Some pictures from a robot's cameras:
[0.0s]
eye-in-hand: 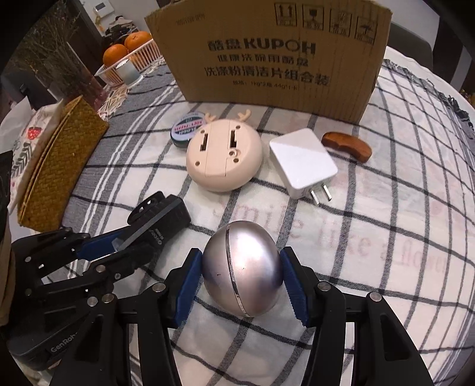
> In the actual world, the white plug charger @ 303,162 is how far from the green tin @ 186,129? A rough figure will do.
Around 13 centimetres, point to point.
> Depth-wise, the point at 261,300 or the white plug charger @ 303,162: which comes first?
That would be the point at 261,300.
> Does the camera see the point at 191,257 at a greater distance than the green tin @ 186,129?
No.
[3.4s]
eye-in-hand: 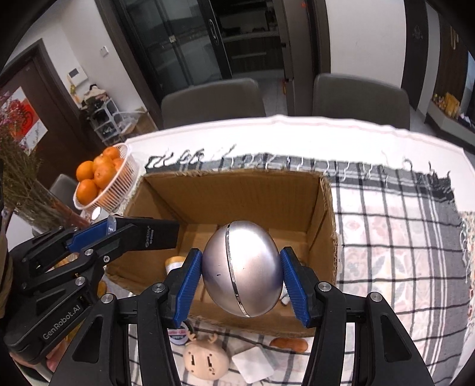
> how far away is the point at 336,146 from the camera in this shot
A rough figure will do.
The depth is 39 centimetres.
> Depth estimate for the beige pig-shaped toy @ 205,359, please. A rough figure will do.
It's roughly 17 centimetres from the lens.
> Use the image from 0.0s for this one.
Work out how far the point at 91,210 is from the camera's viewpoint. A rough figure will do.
The camera is 20 centimetres from the point at 91,210.
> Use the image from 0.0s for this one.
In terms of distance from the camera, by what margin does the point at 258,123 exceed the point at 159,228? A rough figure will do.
My estimate is 6 centimetres.
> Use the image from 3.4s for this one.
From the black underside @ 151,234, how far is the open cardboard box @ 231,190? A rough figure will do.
About 11 centimetres apart.
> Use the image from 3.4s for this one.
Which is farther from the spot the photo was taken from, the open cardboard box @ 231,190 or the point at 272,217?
The point at 272,217, it's more distant.
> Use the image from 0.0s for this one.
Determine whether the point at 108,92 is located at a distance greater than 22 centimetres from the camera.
Yes.
